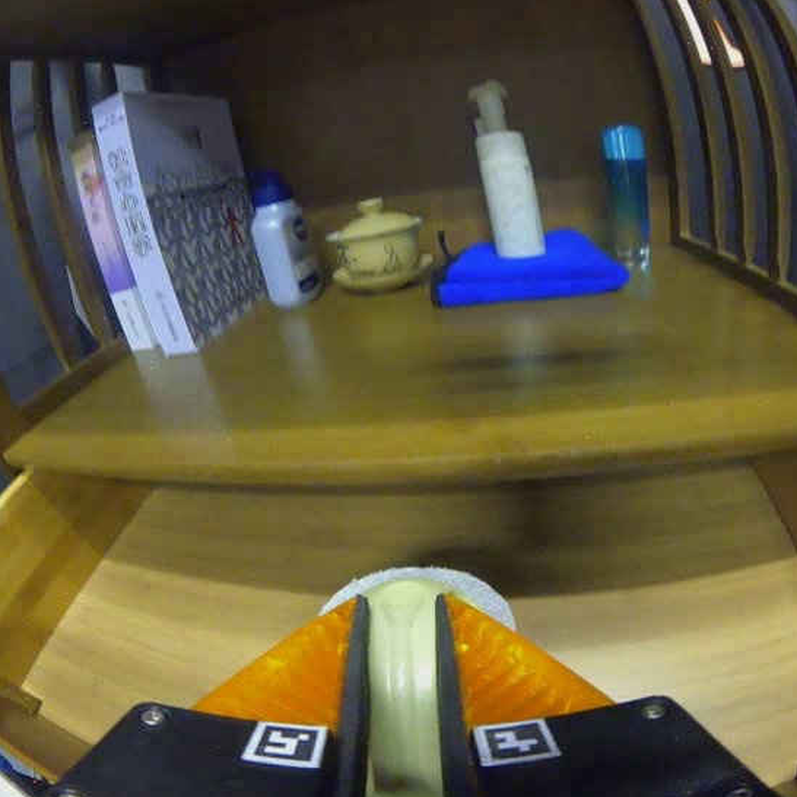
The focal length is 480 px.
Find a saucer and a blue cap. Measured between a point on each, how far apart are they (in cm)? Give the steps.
Saucer: at (381, 280), depth ≈ 37.7 cm
Blue cap: at (267, 190), depth ≈ 34.4 cm
Gap in the image plane ≈ 12.5 cm
Depth gap = 37.7 − 34.4 = 3.3 cm
Straight-line distance = √(gap in the image plane² + depth gap²) = √(12.5² + 3.3²) = 12.9 cm
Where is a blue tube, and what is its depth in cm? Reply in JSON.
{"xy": [626, 190], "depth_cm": 32.4}
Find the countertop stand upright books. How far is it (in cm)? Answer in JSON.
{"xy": [171, 224], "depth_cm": 31.0}
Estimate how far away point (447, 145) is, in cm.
40.5
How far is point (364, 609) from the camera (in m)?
0.125
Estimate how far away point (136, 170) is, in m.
0.264
